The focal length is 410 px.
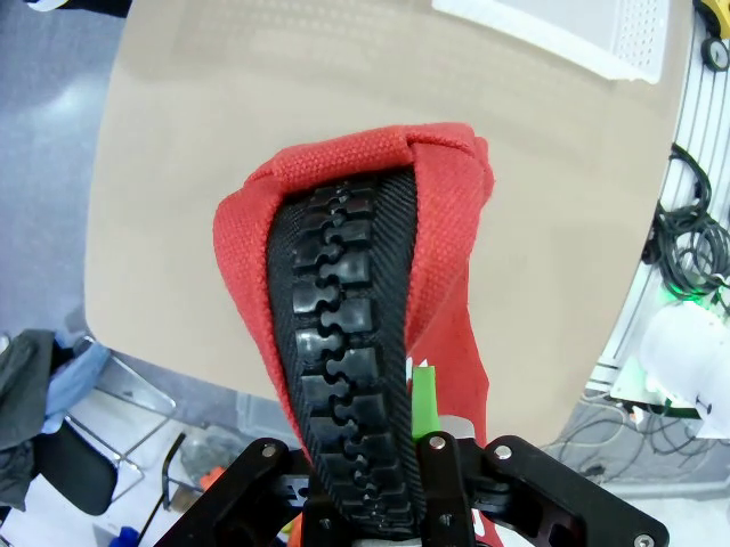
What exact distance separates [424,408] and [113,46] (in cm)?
160.9

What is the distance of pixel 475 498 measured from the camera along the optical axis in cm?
9.7

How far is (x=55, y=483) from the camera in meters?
1.237

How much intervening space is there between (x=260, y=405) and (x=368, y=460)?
5.156 ft

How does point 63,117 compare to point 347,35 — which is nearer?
point 347,35

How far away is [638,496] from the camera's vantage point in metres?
1.552

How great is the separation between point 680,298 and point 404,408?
0.655m

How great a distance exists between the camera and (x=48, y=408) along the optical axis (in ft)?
3.649

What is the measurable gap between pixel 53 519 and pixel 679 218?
337.5 centimetres

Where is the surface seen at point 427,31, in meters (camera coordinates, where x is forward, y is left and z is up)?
(0.329, -0.056, 0.227)

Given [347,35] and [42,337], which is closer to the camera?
[347,35]

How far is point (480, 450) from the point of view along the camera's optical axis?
0.345ft

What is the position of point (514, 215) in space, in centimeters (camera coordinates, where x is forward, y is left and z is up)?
(38.0, -14.5, 6.2)

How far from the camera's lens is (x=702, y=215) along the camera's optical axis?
1.595ft

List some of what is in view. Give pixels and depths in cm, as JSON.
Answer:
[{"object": "pouch", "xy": [354, 285], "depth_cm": 6.6}]

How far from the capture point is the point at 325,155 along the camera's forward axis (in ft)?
0.267

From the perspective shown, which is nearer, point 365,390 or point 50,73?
point 365,390

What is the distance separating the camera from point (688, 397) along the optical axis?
17.39 inches
